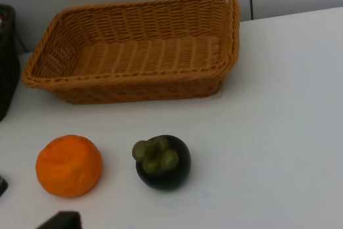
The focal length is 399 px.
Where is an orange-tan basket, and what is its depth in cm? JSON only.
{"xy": [132, 49], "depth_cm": 66.7}
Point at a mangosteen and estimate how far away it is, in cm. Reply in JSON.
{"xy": [162, 161], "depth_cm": 42.1}
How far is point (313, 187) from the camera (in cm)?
43.4
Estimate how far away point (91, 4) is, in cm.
70.0
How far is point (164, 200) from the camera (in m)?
0.448
